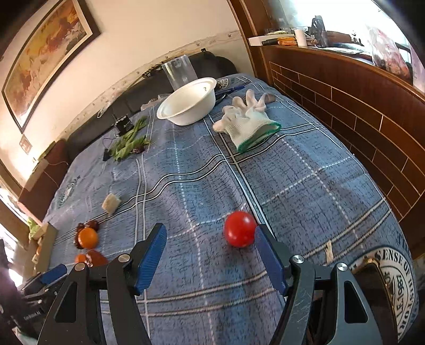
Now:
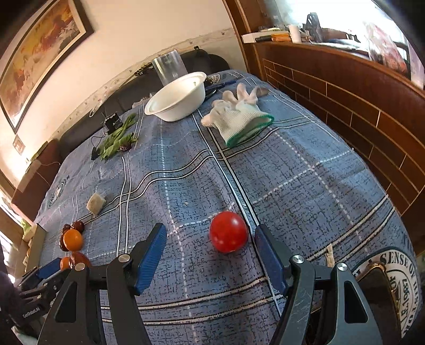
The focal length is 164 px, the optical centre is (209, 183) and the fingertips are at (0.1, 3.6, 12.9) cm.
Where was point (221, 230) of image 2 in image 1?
[234, 228]
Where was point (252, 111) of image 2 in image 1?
[261, 118]
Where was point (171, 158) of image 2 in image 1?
[185, 161]
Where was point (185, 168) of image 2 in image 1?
[199, 171]
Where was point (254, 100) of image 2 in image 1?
[262, 107]
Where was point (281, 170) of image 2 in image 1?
[288, 174]
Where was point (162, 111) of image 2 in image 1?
[175, 116]
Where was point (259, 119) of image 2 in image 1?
[267, 127]
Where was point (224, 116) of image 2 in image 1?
[235, 122]
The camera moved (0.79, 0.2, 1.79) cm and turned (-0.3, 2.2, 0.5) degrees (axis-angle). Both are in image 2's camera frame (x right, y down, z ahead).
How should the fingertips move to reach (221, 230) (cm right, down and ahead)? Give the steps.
Match in image 1: (234, 228)
Lens distortion: small
Corrected for the turn = (234, 228) rotated by (0.3, -2.2, -0.5) degrees = (228, 227)
Disparity in x = 228 − 221 = 7 px, too small to triangulate
Estimated depth ≈ 11.4 cm
Right of the camera = (x − centre x) × depth / focal length = (221 − 209) × 11.4 / 164 = 0.8 cm
Down from the camera = (y − centre y) × depth / focal length = (230 − 183) × 11.4 / 164 = 3.3 cm
From the fingertips = (right, down, depth) − fingertips = (0.8, 3.3, 11.4) − (0.1, 3.6, 12.9) = (0.7, -0.3, -1.5) cm
Would closing now pinch that exact spot? yes
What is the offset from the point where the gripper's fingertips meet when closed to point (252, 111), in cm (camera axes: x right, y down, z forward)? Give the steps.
Match in image 1: (261, 118)
Lens distortion: small
Corrected for the turn = (261, 118) rotated by (0.3, -2.2, -0.5) degrees = (254, 117)
Disparity in y = 117 − 111 = 6 px, too small to triangulate
Estimated depth ≈ 19.1 cm
Right of the camera ≈ 5.5 cm
Down from the camera ≈ -9.2 cm
From the fingertips = (right, down, depth) − fingertips = (5.5, -9.2, 19.1) − (0.1, 3.6, 12.9) = (5.4, -12.8, 6.2) cm
Would closing now pinch that exact spot? no
